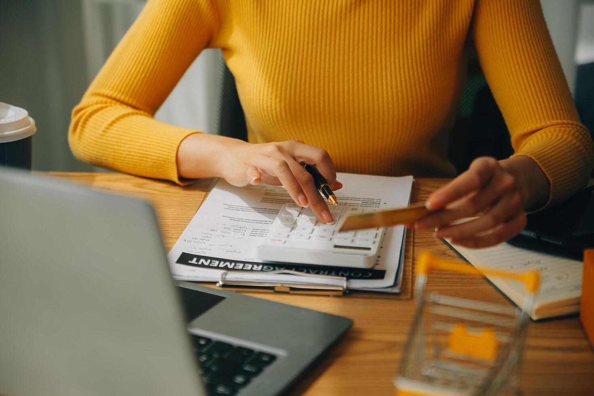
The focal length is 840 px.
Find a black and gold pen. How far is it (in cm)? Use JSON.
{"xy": [321, 183], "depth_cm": 87.2}
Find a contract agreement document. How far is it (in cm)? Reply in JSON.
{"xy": [253, 221], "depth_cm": 86.5}
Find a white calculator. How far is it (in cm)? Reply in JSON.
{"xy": [319, 239], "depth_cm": 79.3}
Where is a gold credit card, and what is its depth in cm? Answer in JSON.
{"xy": [385, 218], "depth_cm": 60.6}
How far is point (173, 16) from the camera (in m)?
1.079
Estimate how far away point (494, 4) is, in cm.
102.5
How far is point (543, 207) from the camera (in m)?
0.902
